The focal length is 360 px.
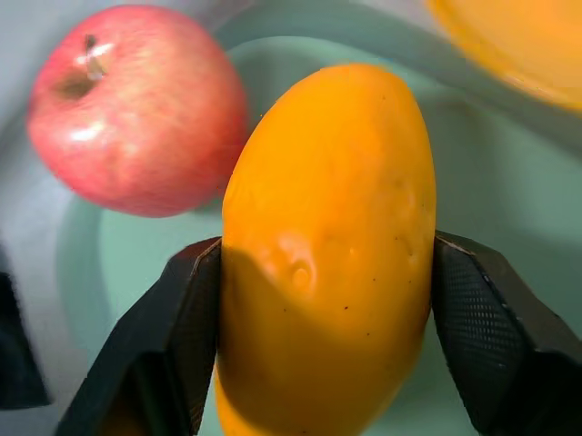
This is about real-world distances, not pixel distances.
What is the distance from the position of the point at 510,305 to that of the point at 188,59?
106 millimetres

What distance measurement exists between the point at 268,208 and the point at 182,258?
0.82 inches

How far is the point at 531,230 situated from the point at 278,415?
3.50 inches

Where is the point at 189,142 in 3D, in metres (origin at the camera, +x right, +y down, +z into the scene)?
(-0.030, -0.024, 0.112)

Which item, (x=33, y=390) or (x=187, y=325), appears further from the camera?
(x=33, y=390)

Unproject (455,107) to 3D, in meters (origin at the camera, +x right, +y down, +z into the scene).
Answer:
(0.057, -0.037, 0.120)

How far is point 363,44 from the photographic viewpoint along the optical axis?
0.14 metres

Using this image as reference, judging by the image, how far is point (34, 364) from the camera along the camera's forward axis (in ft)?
0.59

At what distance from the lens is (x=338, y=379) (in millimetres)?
70

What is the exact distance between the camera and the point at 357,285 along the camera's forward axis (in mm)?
69

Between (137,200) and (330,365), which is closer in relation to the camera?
(330,365)

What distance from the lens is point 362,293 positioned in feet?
0.23

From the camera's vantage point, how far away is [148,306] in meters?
0.07

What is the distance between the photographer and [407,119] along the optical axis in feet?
0.27

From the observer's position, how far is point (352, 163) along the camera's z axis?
7.4 cm

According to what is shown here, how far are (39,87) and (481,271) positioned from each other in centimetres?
14.1

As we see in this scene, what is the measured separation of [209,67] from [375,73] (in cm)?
5.4

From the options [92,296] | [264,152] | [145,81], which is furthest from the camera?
[92,296]

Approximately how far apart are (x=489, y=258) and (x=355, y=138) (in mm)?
36

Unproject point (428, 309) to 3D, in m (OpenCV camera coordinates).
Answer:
(0.033, 0.021, 0.083)

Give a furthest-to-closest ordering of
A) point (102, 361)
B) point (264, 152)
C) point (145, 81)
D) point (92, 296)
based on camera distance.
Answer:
point (92, 296), point (145, 81), point (264, 152), point (102, 361)

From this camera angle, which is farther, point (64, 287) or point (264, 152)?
point (64, 287)

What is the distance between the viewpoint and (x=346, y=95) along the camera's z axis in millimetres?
80
